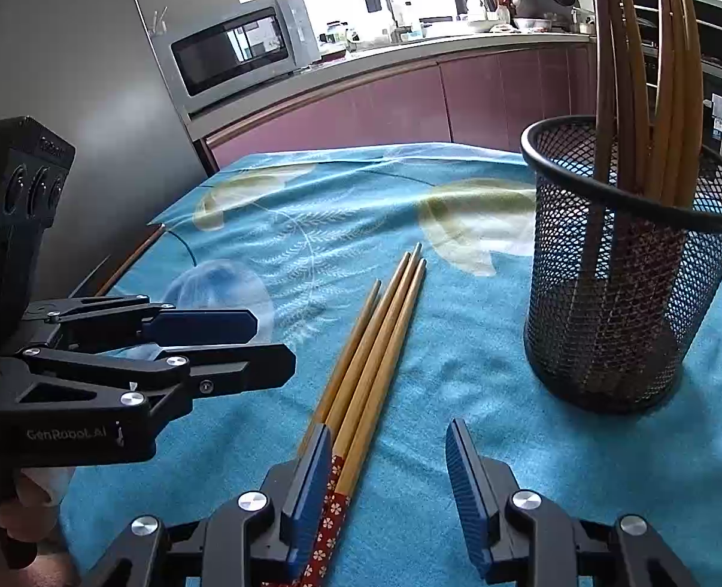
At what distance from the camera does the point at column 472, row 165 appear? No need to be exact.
30 centimeters
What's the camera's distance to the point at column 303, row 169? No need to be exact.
41 centimeters
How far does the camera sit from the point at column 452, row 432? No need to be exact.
11 centimeters
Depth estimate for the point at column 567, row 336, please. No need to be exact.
12 centimeters
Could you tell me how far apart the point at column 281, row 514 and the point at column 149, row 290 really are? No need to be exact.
31 centimeters
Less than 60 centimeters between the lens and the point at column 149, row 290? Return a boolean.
true
